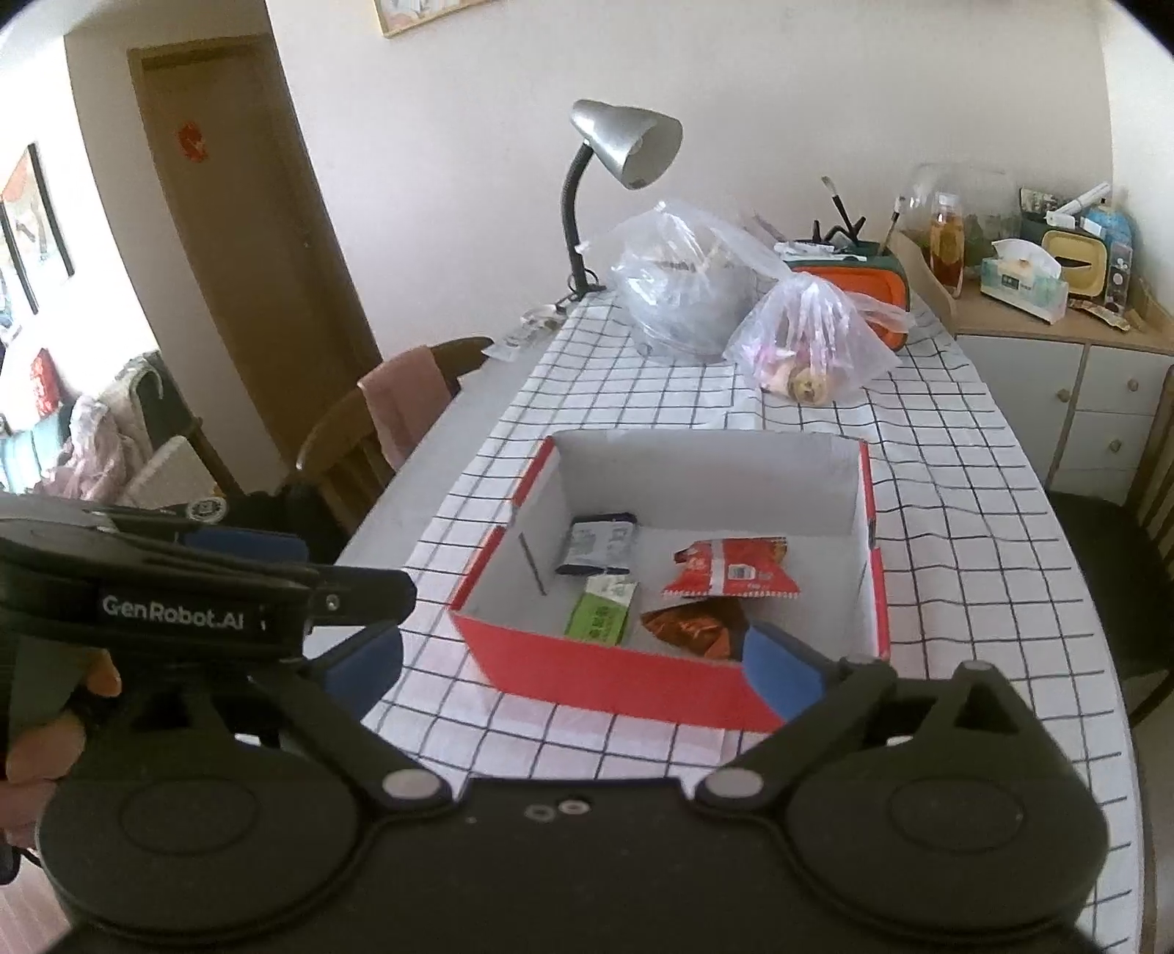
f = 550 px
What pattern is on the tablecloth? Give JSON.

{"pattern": "grid of dark lines on white"}

Does the grey snack packet at pixel x=599, y=543 have a width larger than 0.1 m?

no

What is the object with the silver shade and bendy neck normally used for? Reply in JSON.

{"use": "lighting up a desk or table"}

Range to the brown foil packet at pixel x=694, y=624? Answer in m. Leave out the unit.

0.361

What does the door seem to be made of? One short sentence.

The door seems to be made of wood.

